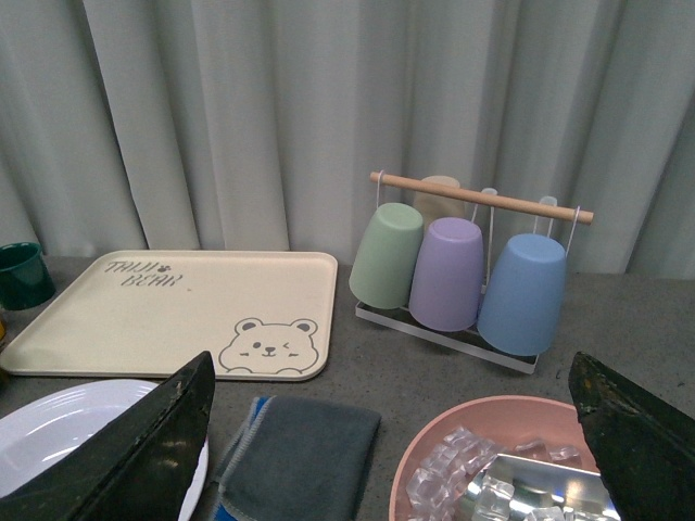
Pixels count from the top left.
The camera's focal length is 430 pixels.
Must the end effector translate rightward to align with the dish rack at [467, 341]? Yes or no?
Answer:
yes
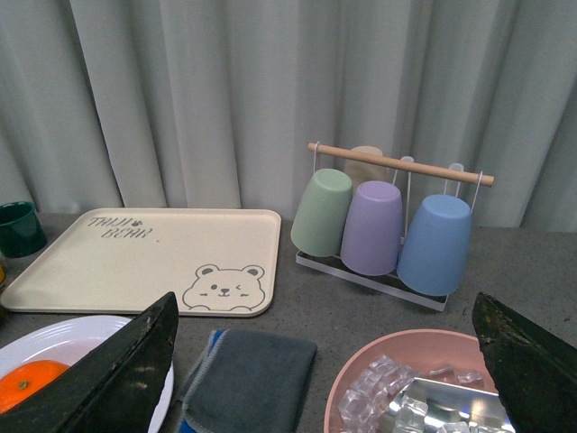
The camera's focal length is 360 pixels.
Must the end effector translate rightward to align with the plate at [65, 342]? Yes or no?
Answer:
no
